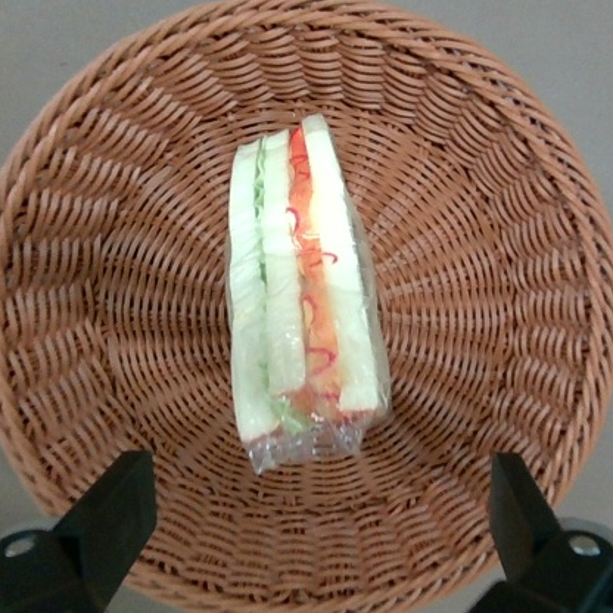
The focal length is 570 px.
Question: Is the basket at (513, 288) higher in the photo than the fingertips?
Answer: Yes.

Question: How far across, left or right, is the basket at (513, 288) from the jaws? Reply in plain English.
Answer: It comes to 89 mm to the right.

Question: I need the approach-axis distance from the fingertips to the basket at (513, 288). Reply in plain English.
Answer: 143 mm or so.

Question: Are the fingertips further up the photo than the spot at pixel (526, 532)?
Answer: Yes.

